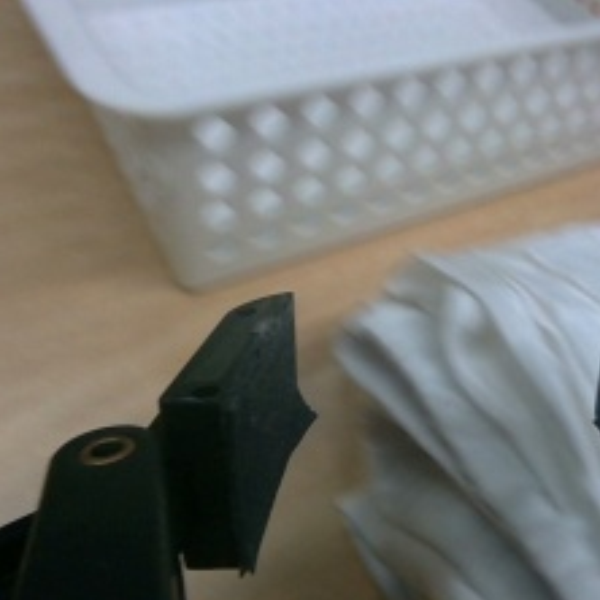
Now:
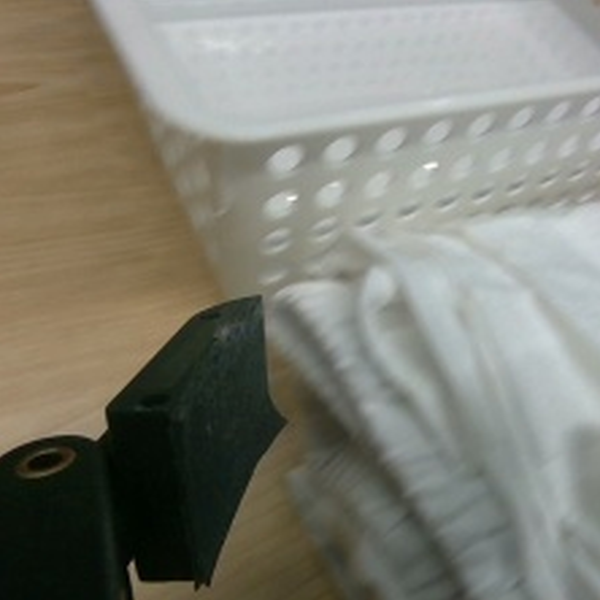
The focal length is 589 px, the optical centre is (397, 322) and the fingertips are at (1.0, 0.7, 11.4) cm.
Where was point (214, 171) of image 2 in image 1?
[149, 151]
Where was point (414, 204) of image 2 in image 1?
[357, 174]
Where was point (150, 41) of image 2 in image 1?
[72, 23]
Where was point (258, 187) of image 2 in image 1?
[189, 162]
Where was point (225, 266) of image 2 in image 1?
[174, 245]
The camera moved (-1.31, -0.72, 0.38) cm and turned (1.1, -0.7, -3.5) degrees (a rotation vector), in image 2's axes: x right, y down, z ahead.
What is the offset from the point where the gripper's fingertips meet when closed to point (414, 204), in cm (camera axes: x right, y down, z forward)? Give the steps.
Same point in image 1: (357, 174)
Lens distortion: small
Corrected for the turn = (357, 174) rotated by (-1.1, 0.7, 3.5) degrees = (373, 184)
Shift in x = 373 - 414 = -41 px
Pixels from centre = 373 - 397 = -24 px
Depth = (focal length · move right - pixels from centre · move ahead) / shift = (589 · (-1.31) - (-24) · 0.38) / (-41) = (-771.59 - (-9.12)) / (-41) = -762.47 / (-41) = 18.6 cm
Right of the camera = (x - centre x) · depth / focal length = (414 - 397) · 18.6 / 589 = 0.5 cm
Down from the camera = (y - centre y) · depth / focal length = (204 - 322) · 18.6 / 589 = -3.7 cm
From the fingertips = (right, down, depth) - fingertips = (0.5, -3.7, 18.6) - (1.0, 0.7, 11.4) = (-0.5, -4.4, 7.2) cm
Is that point where the fingertips would close? no
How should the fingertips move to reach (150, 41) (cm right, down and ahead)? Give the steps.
Same point in image 1: (72, 23)
Lens distortion: small
Corrected for the turn = (72, 23) rotated by (-1.1, 0.7, 3.5) degrees = (103, 20)
Shift in x = 103 - 150 = -47 px
Pixels from centre = 103 - 397 = -294 px
Depth = (focal length · move right - pixels from centre · move ahead) / shift = (589 · (-1.31) - (-294) · 0.38) / (-47) = (-771.59 - (-111.72)) / (-47) = -659.87 / (-47) = 14.0 cm
Right of the camera = (x - centre x) · depth / focal length = (150 - 397) · 14.0 / 589 = -5.9 cm
Down from the camera = (y - centre y) · depth / focal length = (41 - 322) · 14.0 / 589 = -6.7 cm
From the fingertips = (right, down, depth) - fingertips = (-5.9, -6.7, 14.0) - (1.0, 0.7, 11.4) = (-6.9, -7.4, 2.6) cm
Is that point where the fingertips would close? no
